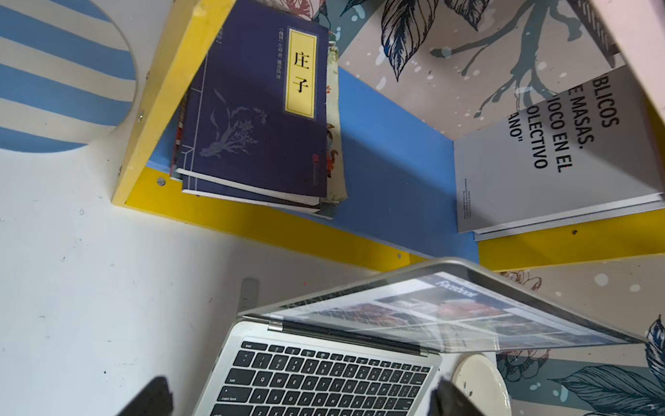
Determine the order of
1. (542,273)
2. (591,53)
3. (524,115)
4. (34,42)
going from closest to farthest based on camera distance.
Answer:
1. (34,42)
2. (524,115)
3. (591,53)
4. (542,273)

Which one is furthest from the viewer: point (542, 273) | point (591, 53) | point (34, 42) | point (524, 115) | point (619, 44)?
point (542, 273)

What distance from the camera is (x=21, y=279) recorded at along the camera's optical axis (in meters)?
0.29

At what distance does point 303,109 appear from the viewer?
0.32 m

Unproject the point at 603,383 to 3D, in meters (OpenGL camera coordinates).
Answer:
(0.521, -0.319, -0.687)

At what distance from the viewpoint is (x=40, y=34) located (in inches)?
13.27

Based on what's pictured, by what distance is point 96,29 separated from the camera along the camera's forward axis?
1.228 ft

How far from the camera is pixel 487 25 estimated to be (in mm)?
604

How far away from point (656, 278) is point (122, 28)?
977 millimetres

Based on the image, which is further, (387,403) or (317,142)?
(387,403)

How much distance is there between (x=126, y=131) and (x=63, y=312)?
0.647ft

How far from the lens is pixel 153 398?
80mm

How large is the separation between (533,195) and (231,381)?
421 mm

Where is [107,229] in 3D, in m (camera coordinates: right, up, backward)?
(-0.248, -0.022, -0.342)

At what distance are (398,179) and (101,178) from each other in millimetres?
363

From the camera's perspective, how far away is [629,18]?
0.428 ft

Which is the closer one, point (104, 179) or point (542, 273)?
point (104, 179)

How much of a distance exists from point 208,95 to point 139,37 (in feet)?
0.78

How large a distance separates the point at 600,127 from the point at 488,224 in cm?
16.4

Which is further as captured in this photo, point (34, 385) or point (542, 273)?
point (542, 273)

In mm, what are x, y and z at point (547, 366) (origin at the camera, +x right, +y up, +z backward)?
(465, -323, -763)

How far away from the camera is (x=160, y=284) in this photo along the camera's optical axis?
36.4cm

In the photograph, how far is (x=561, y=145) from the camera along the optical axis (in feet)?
1.46
